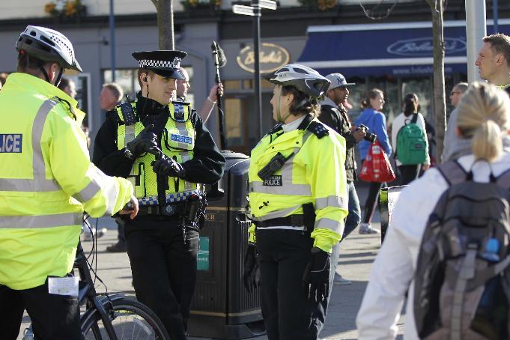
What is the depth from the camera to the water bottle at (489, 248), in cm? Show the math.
Edge pixels: (491, 237), (491, 261)
True size parallel to the image plane ≈ 6.6 cm
Size in pixels = 261 - 237 = 24 px
Focal length ≈ 990 px
Distance from the camera = focal length * true size / size in pixels = 990 * 6.6 / 24 = 272.2 cm
